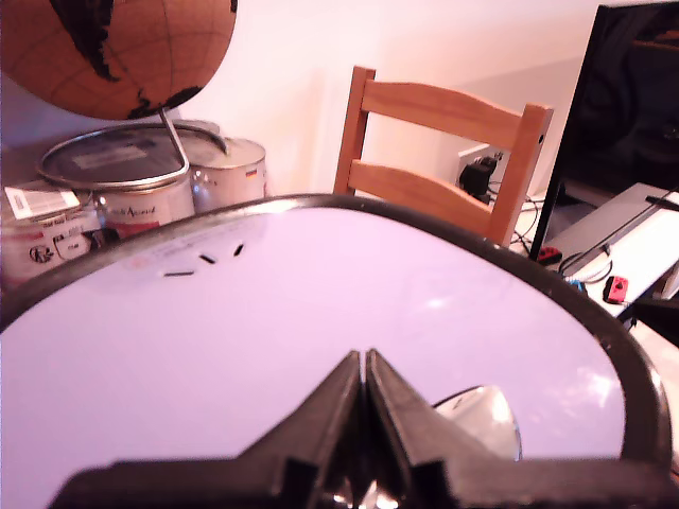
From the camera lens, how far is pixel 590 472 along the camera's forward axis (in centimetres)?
5.4

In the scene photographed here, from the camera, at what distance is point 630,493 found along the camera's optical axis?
0.168ft

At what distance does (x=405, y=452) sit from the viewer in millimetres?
80

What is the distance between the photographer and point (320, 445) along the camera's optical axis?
0.272 feet

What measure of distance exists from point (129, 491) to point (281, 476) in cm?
1.7

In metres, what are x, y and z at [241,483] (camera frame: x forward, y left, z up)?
(0.055, 0.012, -0.026)

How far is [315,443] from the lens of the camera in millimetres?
84

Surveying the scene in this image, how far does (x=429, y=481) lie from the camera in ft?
0.210

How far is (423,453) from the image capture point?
0.080 m

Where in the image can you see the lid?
[318, 351]

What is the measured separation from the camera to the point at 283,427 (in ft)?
0.294

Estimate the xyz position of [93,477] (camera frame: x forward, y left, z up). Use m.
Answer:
(0.057, 0.029, -0.026)

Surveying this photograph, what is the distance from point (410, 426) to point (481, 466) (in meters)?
0.033
